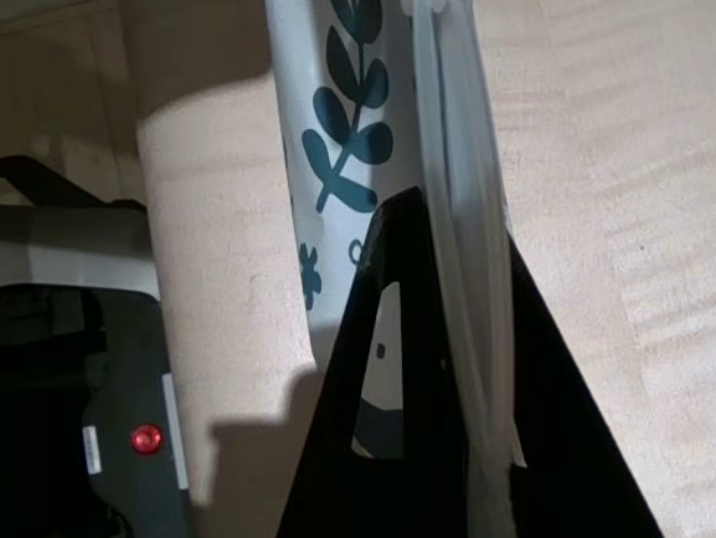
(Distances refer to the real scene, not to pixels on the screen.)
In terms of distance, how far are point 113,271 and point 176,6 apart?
0.530 metres

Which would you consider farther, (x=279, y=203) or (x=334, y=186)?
(x=279, y=203)

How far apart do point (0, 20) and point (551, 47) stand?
3.403 feet

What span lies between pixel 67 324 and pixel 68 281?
0.168 feet

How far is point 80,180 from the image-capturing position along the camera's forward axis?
1.031m

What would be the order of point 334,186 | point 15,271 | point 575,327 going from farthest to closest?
1. point 15,271
2. point 575,327
3. point 334,186

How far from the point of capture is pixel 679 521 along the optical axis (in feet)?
0.700

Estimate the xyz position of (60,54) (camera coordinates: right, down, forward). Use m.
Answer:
(-0.396, -0.287, 1.064)

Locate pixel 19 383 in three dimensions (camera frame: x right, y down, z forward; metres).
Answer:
(-0.319, 0.107, 0.763)

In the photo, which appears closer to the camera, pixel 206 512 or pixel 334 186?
pixel 334 186

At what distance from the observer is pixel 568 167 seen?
0.762ft

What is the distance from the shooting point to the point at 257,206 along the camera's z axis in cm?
23.2

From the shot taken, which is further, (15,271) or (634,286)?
(15,271)

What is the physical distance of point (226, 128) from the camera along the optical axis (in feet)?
0.778

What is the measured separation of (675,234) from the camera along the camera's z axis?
228 millimetres

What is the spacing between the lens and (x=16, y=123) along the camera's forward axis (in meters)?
1.051

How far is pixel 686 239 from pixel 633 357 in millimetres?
38

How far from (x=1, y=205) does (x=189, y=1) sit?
1.961 ft

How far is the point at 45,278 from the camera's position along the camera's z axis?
74.5 cm

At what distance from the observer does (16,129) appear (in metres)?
1.049

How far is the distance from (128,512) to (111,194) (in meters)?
0.455

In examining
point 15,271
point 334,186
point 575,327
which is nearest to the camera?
point 334,186

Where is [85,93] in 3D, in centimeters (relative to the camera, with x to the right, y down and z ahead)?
(-35.8, -23.1, 105.2)
